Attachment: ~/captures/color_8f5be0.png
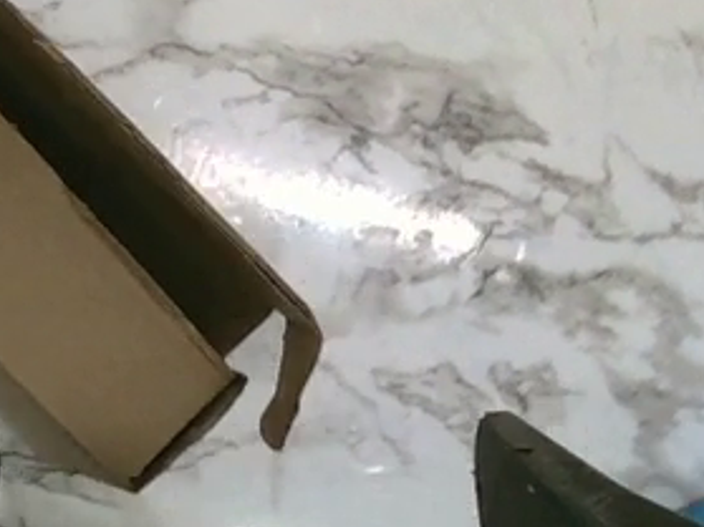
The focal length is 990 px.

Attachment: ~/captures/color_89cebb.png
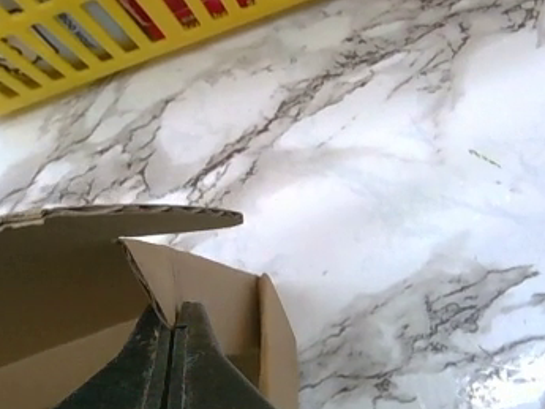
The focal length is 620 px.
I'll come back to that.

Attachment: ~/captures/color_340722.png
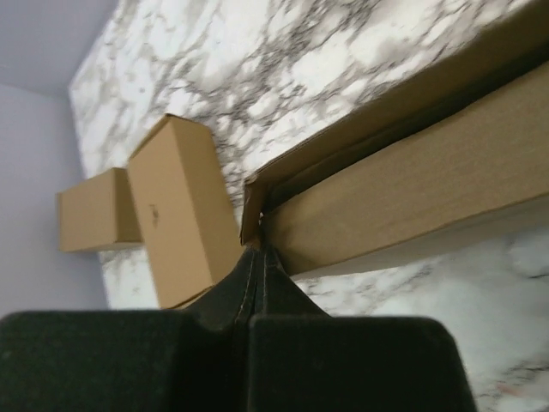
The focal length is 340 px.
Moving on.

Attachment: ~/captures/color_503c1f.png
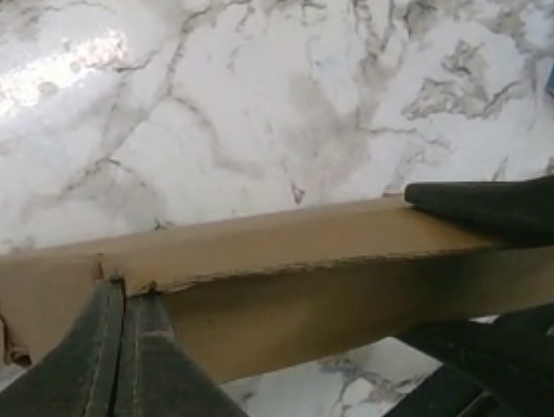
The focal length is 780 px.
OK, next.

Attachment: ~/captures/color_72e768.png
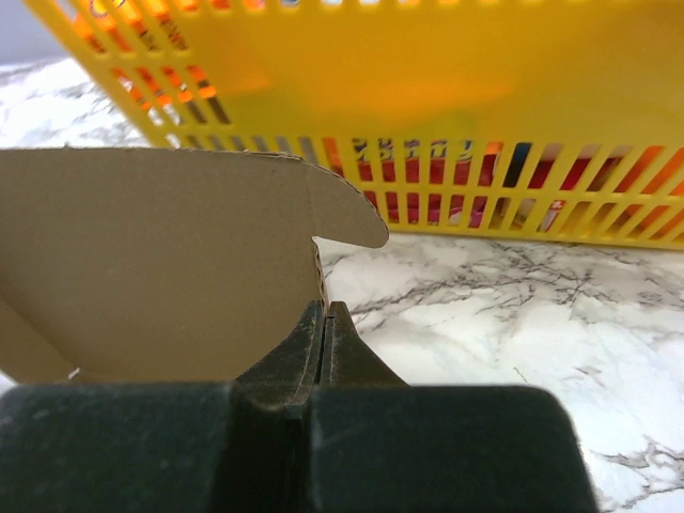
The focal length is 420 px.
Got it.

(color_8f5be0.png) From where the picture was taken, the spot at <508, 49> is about 34.2 cm away.
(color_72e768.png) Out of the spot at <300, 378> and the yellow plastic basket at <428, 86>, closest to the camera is the spot at <300, 378>.
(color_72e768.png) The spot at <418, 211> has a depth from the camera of 30.2 cm.
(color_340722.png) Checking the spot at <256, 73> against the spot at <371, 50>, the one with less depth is the spot at <371, 50>.
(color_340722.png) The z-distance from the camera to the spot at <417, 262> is 23.3 cm.
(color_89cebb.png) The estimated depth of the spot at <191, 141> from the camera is 29.7 cm.
